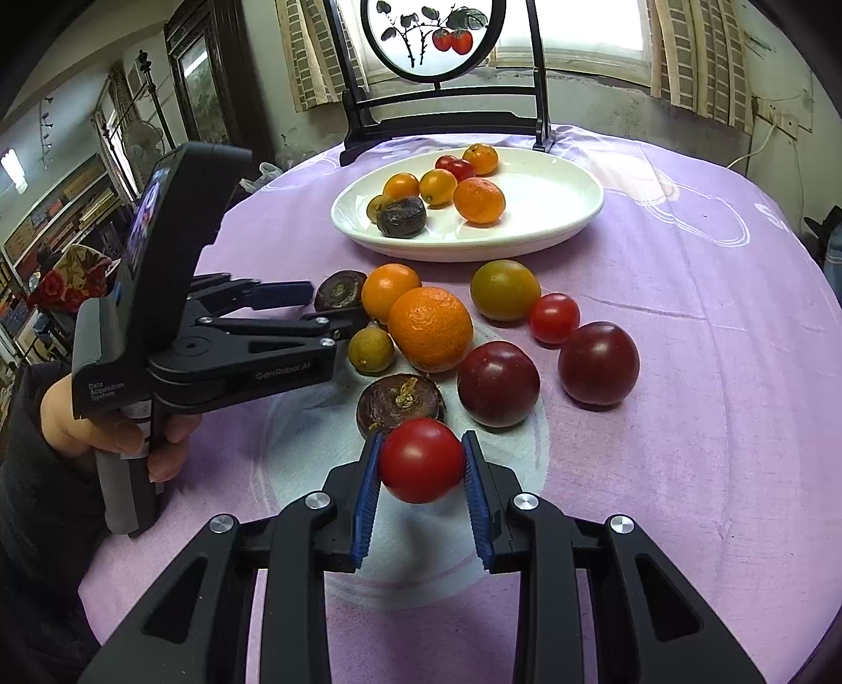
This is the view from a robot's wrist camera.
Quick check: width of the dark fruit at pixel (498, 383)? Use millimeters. Around 38 millimeters
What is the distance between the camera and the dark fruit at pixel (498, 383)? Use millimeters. Around 133 millimeters
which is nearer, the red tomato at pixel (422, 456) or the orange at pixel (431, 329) The red tomato
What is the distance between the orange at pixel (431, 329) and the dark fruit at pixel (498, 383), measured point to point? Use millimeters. Around 42 millimeters
